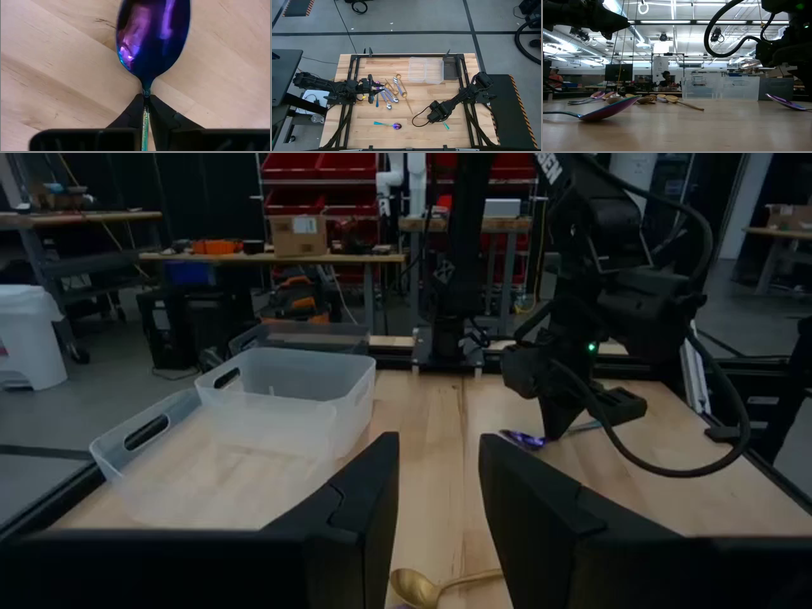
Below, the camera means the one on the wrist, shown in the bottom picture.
(1) From the tips of the fingers, how far forward along the approach axis is the gold spoon at pixel (418, 588)? Answer in inches.
Solution: 5.6
(2) Give the two-axis move, ignoring depth, that centers the gripper on the gold spoon at pixel (418, 588). Answer in inches. Use signs: + is right and up.
Solution: -0.1, -7.6
